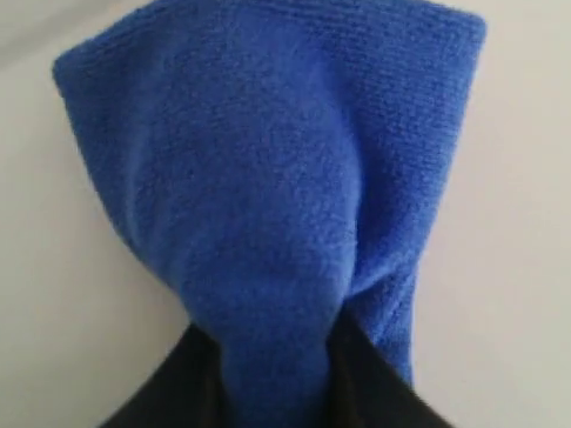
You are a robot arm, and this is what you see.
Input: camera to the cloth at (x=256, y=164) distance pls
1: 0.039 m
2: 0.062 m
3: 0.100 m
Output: 3
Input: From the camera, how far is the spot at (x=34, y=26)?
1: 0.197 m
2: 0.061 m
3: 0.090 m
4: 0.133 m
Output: 4
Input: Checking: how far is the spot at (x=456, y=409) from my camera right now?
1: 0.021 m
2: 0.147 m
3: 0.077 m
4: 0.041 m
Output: 2
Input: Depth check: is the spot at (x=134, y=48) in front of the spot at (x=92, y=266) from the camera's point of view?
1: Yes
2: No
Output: 1
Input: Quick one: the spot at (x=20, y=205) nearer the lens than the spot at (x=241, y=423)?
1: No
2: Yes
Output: 1
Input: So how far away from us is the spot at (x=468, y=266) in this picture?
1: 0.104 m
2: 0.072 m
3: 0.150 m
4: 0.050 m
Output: 3
